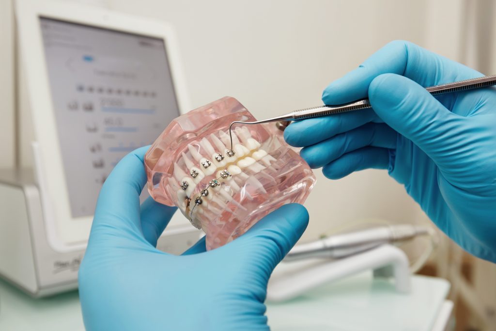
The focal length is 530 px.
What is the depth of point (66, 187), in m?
0.370
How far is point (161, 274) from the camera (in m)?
0.259
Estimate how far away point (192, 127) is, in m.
0.285
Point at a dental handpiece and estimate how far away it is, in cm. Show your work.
Pixel: (355, 242)
Edge pixels: (284, 258), (429, 228)
Size in the image = √((429 − 284)² + (258 − 228)²) = 148 px
Physical size ≈ 12.5 cm
Depth = focal length × physical size ÷ size in the image = 530 × 12.5 ÷ 148 = 44.8 cm
